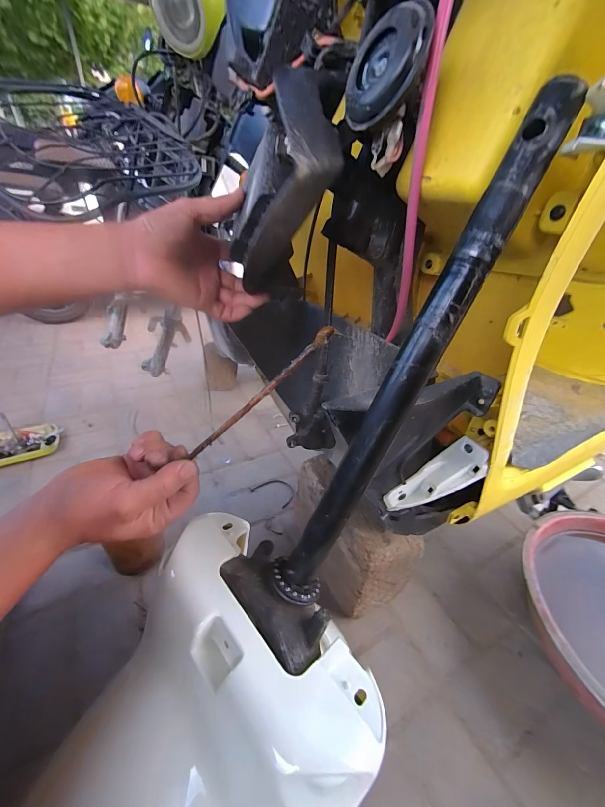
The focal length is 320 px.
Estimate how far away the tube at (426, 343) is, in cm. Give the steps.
Opposite edges: (560, 76), (278, 655)
Physical size ≈ 40.9 cm
Size in the image = sqrt((560 - 278)^2 + (655 - 76)^2) = 644 px
Depth = focal length * physical size / size in the image = 320 * 40.9 / 644 = 20.3 cm
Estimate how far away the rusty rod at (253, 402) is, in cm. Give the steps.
Opposite edges: (191, 460), (333, 327)
Physical size ≈ 15.3 cm
Size in the image = sqrt((333 - 191)^2 + (460 - 327)^2) = 195 px
Depth = focal length * physical size / size in the image = 320 * 15.3 / 195 = 25.1 cm
